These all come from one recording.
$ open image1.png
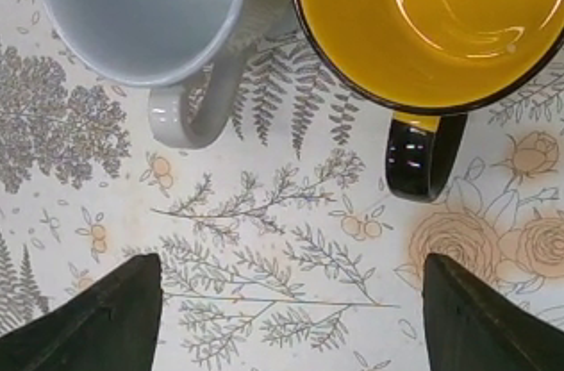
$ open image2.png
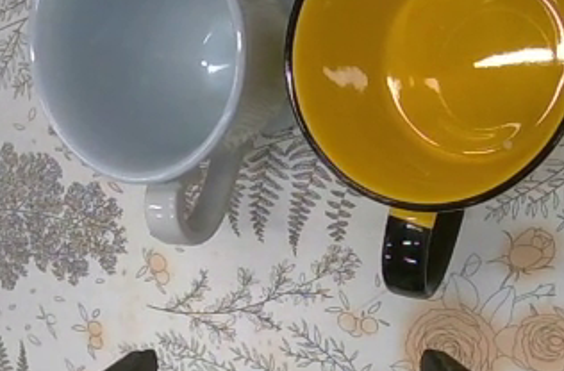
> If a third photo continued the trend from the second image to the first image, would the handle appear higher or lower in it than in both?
higher
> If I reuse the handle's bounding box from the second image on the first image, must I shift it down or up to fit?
up
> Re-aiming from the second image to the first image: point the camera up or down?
down
